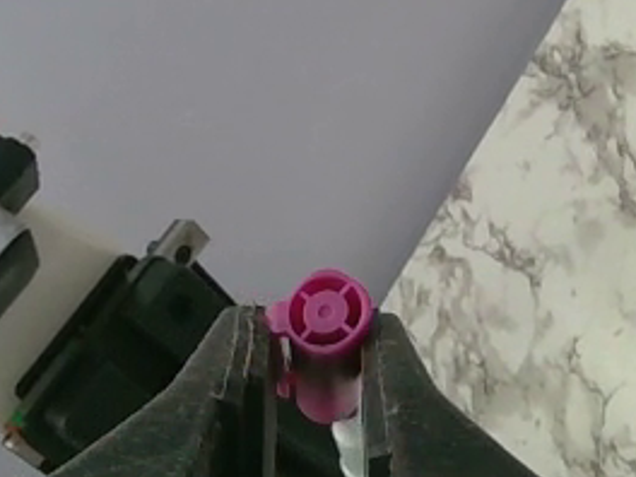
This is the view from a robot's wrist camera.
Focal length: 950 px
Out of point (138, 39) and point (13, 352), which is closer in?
Point (13, 352).
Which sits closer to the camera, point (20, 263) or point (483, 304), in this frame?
Point (20, 263).
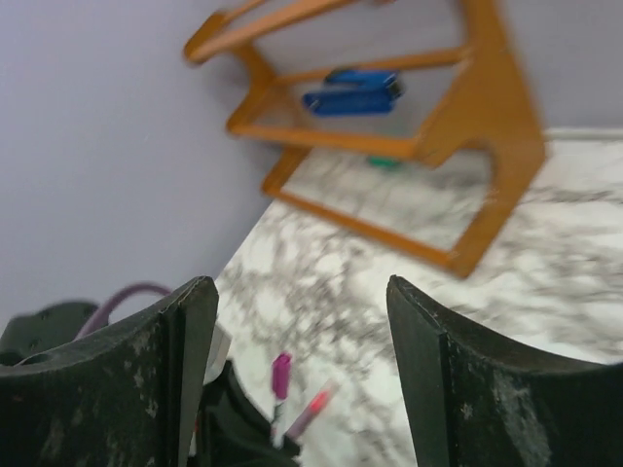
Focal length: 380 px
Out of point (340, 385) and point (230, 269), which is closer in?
Point (340, 385).
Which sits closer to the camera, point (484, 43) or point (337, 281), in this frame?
Point (484, 43).
